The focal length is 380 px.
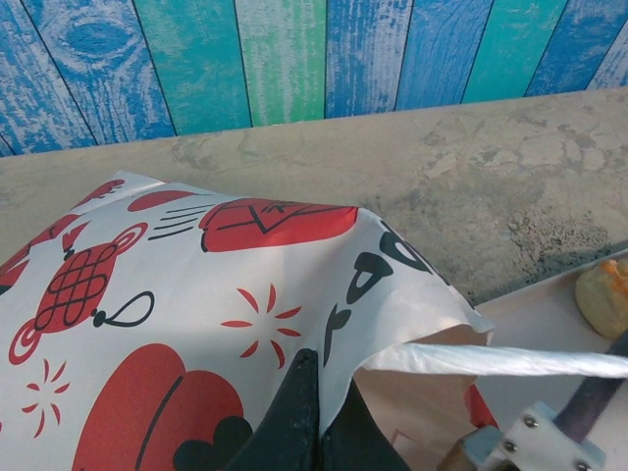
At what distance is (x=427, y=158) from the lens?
17.24 inches

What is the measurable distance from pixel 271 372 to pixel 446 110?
0.46 meters

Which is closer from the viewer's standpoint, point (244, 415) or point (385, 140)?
point (244, 415)

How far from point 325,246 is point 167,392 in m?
0.07

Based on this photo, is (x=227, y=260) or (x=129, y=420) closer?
(x=129, y=420)

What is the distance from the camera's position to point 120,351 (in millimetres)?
138

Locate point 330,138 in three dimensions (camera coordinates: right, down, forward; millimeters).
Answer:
(17, -116, 458)

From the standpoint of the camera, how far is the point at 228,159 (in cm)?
43.5

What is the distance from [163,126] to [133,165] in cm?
6.9

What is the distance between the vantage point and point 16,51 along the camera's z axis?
0.38 metres

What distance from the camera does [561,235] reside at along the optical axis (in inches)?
14.63

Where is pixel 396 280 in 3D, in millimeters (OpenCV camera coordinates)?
(21, 11, 98)

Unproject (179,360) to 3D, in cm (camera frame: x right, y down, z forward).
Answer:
(-4.7, 4.3, 13.0)

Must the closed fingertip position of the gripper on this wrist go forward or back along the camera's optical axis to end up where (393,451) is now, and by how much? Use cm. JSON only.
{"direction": "back", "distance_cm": 4.1}

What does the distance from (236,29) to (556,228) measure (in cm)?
38.4

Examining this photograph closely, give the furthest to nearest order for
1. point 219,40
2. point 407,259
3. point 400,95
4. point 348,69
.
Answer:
point 400,95
point 348,69
point 219,40
point 407,259

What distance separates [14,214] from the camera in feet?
1.26

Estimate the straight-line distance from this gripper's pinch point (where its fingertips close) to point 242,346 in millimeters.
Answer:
44

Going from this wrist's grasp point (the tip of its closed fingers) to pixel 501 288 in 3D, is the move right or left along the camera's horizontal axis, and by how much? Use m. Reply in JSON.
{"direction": "right", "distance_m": 0.164}

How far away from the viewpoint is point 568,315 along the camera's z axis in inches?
12.56

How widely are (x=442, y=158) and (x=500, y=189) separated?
73 millimetres

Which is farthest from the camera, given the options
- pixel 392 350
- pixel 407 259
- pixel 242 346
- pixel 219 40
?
pixel 219 40

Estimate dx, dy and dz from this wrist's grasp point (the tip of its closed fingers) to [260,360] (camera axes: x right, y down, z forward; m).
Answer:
(-0.019, 0.008, 0.032)

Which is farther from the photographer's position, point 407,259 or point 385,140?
point 385,140

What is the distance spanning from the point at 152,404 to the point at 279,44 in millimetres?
397

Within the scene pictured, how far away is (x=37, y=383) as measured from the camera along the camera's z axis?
5.50 inches

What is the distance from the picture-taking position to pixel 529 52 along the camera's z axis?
48.1 cm
